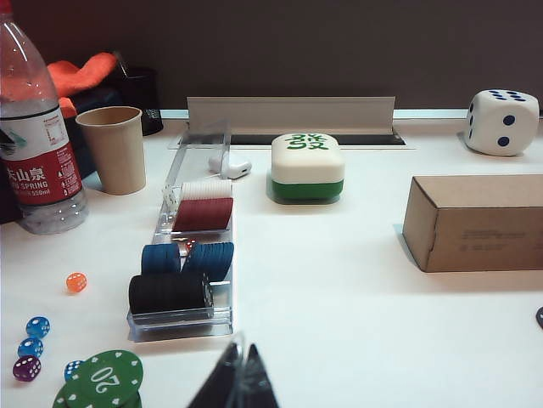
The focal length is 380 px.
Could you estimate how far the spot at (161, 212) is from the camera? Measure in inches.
roughly 16.8 in

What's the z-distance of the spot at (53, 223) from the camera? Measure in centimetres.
roughly 40.3 cm

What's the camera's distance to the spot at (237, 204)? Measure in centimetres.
roughly 46.2 cm

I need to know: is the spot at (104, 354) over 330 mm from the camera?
no

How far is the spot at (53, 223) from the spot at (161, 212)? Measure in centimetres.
roughly 10.8 cm

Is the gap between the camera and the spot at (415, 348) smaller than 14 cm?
no

